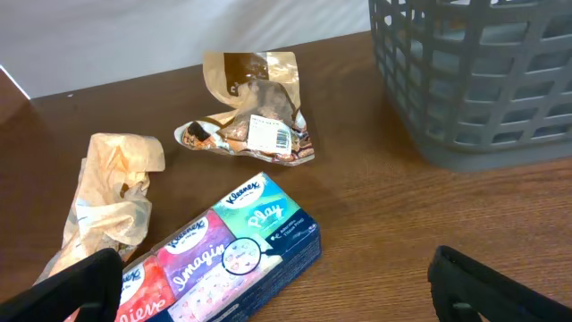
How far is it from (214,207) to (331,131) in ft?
0.62

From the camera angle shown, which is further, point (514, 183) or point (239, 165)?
point (239, 165)

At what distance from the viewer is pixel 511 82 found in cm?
19.8

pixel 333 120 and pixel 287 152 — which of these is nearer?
pixel 287 152

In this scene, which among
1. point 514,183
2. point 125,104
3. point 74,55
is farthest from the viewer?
point 74,55

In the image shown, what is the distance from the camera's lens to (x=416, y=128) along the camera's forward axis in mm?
295

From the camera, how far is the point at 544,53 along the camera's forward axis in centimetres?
18.3

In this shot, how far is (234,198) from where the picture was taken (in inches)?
9.19

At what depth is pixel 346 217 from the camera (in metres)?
0.27

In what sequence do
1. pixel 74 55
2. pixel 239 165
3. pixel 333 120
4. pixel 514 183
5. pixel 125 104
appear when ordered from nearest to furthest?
pixel 514 183 → pixel 239 165 → pixel 333 120 → pixel 125 104 → pixel 74 55

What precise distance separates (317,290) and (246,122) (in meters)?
0.19

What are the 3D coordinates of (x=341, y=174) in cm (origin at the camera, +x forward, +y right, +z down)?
(30.9, 5.8, 1.4)

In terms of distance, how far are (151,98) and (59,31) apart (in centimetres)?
22.8

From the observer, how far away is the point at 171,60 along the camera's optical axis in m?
0.59

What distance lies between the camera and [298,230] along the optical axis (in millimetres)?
207

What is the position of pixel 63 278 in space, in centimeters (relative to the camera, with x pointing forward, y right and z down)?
(7.0, -5.5, 2.9)

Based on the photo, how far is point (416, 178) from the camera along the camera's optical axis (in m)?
0.29

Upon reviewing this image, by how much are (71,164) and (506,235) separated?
0.52 meters

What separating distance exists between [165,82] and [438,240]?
0.53m

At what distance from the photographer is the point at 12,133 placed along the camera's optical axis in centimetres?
51.8

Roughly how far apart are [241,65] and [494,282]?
0.39 m

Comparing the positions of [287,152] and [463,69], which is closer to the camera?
[463,69]

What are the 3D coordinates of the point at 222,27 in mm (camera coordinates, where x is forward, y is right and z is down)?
(552, -123, -257)
